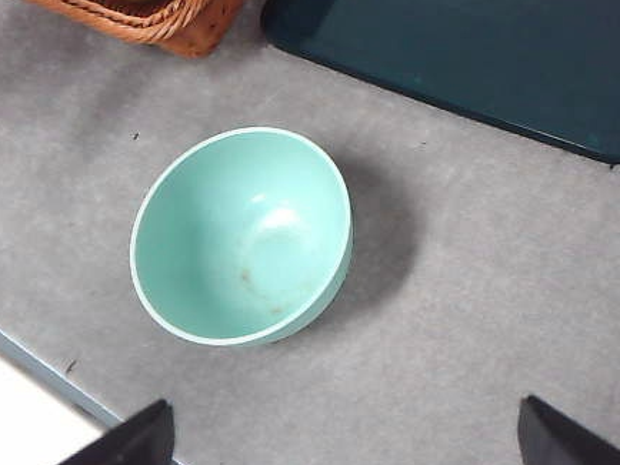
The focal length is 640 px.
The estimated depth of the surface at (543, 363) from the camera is 0.31 metres.
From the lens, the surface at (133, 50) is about 0.48 metres away.
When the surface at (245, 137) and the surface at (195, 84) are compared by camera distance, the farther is the surface at (195, 84).
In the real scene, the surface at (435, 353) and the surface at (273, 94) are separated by 0.20 metres, point to point.
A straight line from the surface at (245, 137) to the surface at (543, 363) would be 0.20 metres long.
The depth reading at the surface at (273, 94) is 0.43 metres.
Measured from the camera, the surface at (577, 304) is 0.32 metres away.
